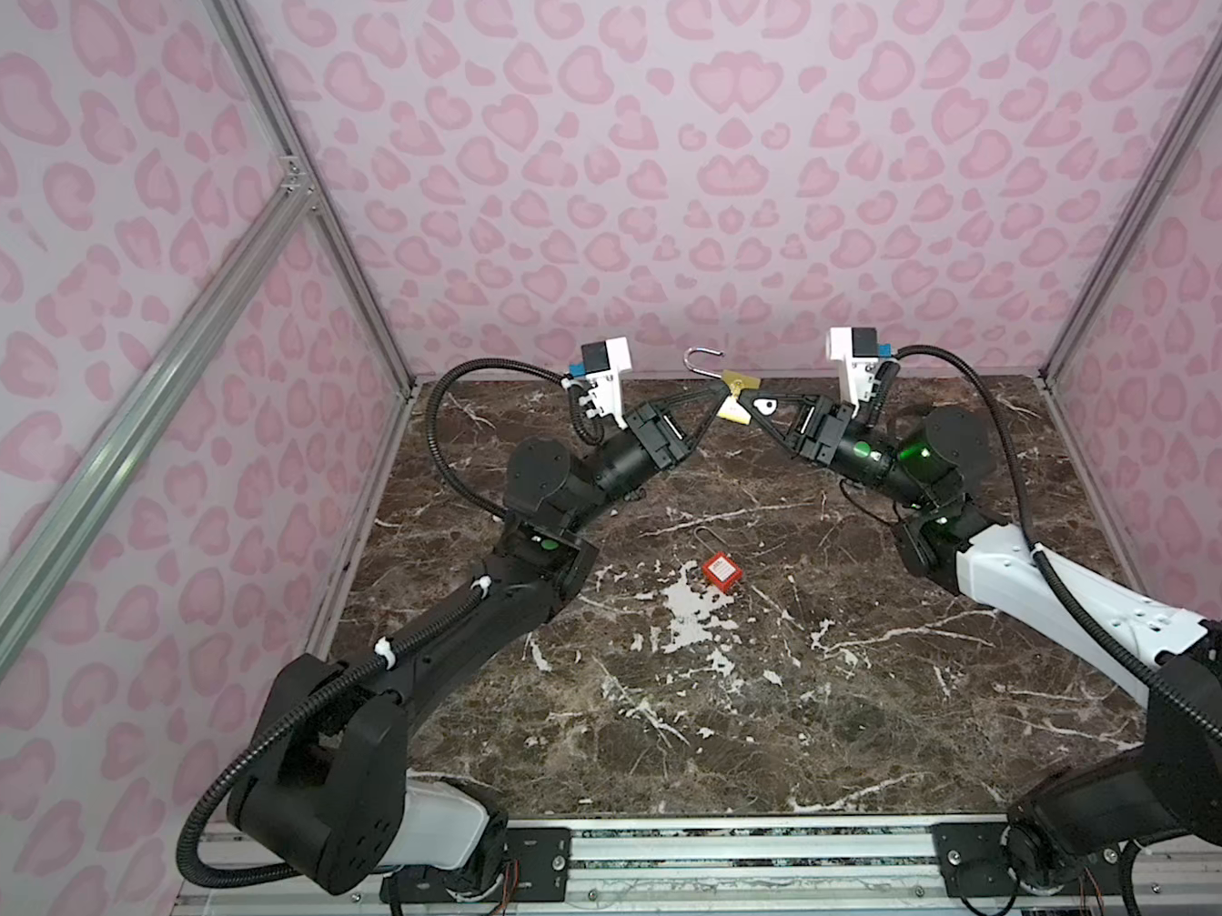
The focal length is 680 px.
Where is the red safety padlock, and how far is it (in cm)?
(721, 570), 96.0 cm
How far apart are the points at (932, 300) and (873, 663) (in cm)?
61.3
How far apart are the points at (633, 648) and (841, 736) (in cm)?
28.5
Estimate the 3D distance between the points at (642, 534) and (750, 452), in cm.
23.2
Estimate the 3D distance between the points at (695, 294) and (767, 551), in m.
0.44
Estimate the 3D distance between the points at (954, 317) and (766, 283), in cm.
33.8
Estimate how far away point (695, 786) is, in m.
0.80
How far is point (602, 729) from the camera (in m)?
0.85
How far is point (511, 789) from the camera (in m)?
0.80
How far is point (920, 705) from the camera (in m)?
0.86
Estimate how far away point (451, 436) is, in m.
1.15
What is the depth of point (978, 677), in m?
0.89
